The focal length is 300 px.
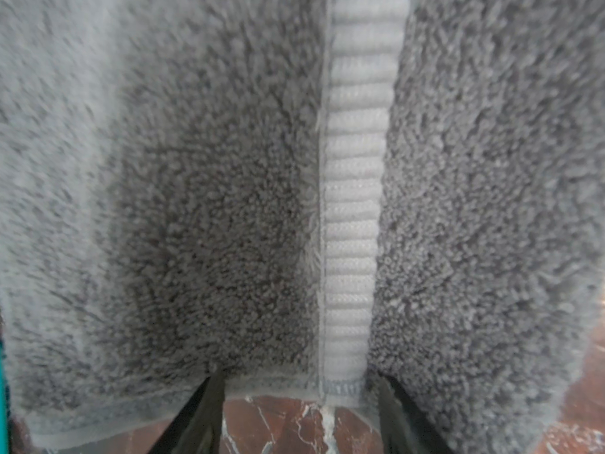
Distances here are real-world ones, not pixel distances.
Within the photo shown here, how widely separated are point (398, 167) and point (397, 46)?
0.027m

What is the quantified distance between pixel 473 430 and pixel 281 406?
0.253ft

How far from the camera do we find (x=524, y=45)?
2.44 inches

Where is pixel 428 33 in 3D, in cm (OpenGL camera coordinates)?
(2.8, 4.0, -6.5)

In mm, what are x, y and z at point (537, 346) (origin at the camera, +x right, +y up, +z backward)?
(63, -30, -81)

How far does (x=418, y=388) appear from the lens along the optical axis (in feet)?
0.309

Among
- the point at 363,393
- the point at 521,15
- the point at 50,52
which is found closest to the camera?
the point at 521,15

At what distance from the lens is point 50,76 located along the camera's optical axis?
0.083 metres

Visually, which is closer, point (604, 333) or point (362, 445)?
point (604, 333)

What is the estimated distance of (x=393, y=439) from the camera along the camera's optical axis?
0.270 feet

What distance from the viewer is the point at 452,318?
8.7 centimetres

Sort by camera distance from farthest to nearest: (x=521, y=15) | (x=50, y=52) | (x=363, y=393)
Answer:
(x=363, y=393)
(x=50, y=52)
(x=521, y=15)

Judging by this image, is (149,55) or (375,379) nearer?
(149,55)

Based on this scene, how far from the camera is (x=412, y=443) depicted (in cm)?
6.8

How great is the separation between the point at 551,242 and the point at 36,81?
143mm

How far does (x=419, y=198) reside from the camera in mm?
83

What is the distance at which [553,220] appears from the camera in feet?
0.240

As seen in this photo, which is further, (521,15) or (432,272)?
(432,272)

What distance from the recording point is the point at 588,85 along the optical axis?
2.45 inches

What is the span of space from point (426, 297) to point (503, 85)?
2.13 inches

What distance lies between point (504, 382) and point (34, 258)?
0.148 meters

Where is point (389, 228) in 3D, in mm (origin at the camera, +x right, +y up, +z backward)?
(26, 0, -88)

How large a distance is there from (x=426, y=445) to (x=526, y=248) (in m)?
0.050
